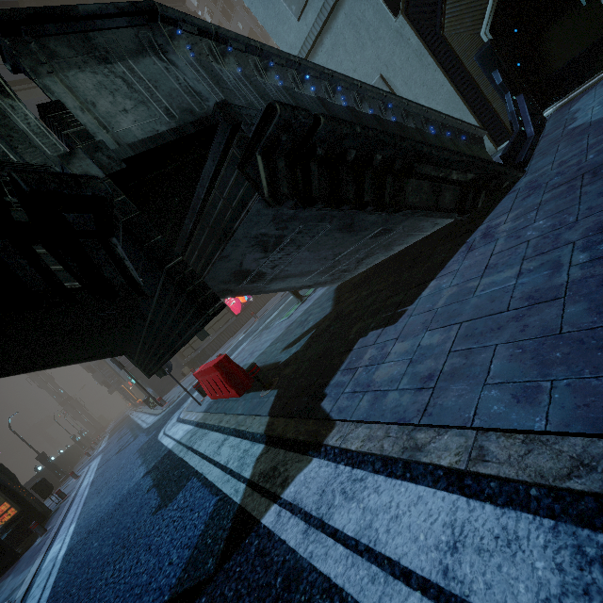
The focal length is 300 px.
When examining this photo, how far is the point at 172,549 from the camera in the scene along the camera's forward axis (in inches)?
137

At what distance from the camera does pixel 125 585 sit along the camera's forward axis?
358 centimetres

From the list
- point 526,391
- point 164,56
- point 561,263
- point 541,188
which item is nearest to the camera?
point 526,391

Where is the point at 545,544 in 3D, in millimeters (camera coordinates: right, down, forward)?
(1052, 1048, 1303)

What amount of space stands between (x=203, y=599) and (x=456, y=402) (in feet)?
8.52

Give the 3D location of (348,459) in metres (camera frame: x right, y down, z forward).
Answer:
(0.41, 1.38, 2.64)

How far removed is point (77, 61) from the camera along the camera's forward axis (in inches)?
92.0

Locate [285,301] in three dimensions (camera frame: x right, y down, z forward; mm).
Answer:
(-823, 25, 15961)

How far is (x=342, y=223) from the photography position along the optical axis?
4.71m

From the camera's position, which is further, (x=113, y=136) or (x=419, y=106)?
(x=419, y=106)

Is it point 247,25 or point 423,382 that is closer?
point 423,382

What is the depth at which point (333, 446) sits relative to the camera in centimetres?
288

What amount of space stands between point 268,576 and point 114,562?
3722 mm

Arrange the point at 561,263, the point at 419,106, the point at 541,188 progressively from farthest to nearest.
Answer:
the point at 419,106, the point at 541,188, the point at 561,263

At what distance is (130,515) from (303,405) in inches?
173

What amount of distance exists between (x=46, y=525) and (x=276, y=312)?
1276 centimetres

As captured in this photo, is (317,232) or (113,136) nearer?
(113,136)

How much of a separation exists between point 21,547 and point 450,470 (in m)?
18.2

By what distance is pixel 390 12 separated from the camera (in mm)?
7941

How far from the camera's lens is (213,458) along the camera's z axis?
4.92 m

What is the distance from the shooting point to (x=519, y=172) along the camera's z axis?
511 cm

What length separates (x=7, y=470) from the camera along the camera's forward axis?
13.9 m

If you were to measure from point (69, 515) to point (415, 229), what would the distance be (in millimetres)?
14020
